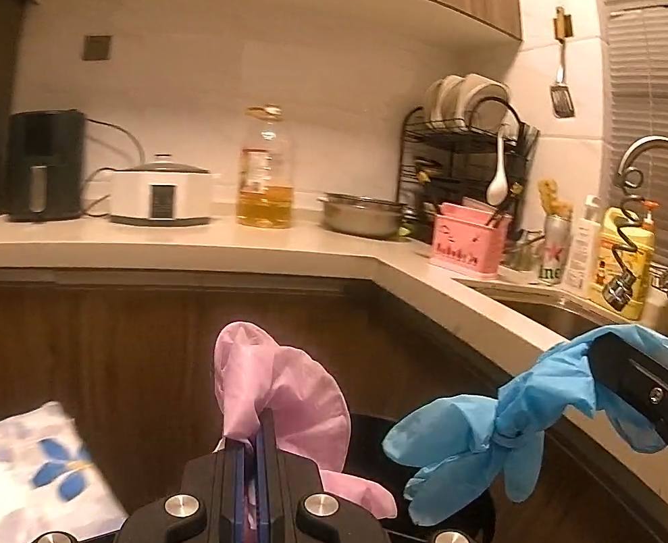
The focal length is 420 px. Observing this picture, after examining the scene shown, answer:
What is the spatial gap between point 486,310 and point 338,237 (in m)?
0.606

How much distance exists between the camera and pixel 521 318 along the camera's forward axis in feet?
1.822

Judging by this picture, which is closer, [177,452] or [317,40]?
[177,452]

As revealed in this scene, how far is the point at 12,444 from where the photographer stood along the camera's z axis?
33.0 centimetres

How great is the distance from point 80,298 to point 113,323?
8.4 cm

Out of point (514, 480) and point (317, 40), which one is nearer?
point (514, 480)

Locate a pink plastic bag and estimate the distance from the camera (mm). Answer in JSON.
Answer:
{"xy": [287, 405], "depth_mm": 123}

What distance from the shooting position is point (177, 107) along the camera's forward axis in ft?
3.833

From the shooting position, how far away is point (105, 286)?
0.706 metres

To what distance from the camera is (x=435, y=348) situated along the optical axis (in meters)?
0.675

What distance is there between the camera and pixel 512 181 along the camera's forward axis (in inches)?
45.43

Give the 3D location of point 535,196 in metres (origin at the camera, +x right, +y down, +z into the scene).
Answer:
(0.612, -0.236, 1.143)

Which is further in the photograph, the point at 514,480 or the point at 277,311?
the point at 277,311

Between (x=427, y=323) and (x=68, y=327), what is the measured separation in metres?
0.678

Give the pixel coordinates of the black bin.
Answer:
(374, 453)

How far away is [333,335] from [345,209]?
0.444 m

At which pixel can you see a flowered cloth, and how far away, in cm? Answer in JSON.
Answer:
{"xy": [30, 476], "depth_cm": 29.5}

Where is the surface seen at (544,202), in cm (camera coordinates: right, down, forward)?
(56.0, -19.2, 99.1)

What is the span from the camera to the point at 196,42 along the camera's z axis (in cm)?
114.3

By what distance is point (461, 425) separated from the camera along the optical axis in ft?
0.601
